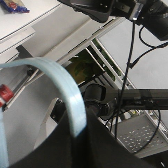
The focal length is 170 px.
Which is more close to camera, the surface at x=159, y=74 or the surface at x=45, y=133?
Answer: The surface at x=45, y=133.
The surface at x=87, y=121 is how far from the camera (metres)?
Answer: ~0.096 m.
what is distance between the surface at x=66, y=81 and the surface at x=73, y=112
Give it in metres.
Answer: ~0.017 m.
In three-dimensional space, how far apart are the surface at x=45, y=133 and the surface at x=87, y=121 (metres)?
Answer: ~0.399 m.
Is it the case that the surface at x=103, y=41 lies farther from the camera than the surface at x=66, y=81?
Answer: Yes.
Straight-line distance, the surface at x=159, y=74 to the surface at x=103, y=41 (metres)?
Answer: ~0.441 m.
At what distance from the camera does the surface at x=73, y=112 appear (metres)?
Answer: ~0.089 m.
